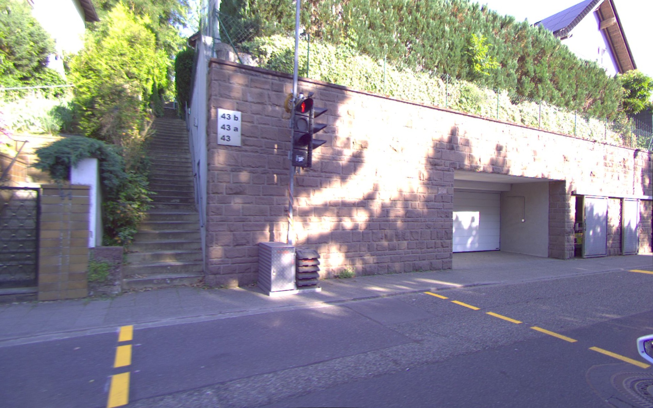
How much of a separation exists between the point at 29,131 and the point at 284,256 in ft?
27.8

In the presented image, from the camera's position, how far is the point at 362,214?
7.26 metres

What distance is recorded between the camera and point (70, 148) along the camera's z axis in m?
4.89

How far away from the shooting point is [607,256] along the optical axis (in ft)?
36.1

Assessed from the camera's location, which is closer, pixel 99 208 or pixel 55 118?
pixel 99 208

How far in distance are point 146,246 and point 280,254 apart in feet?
9.39

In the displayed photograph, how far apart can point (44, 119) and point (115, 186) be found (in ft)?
18.3

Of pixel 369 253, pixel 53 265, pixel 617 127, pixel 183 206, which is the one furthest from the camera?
pixel 617 127

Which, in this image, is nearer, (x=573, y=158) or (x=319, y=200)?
(x=319, y=200)

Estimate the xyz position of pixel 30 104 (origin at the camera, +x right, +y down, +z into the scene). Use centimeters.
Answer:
(-858, -281, 962)

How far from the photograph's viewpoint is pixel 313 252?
19.5 ft

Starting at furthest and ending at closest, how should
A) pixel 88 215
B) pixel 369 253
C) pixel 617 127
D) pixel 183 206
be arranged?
pixel 617 127, pixel 183 206, pixel 369 253, pixel 88 215

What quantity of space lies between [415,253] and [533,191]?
6522mm

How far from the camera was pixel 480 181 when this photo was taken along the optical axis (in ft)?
39.4

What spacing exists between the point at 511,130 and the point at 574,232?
4.33 m

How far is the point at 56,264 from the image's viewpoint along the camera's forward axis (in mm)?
4830

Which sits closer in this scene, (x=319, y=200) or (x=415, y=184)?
(x=319, y=200)

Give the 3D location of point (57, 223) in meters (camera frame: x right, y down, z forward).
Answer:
(-3.98, 0.24, 4.92)

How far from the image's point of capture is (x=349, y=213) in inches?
282

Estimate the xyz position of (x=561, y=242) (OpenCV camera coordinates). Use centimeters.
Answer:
(756, 113, 1088)

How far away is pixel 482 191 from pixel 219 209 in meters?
10.3

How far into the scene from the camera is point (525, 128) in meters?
9.96

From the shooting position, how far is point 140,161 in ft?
22.0
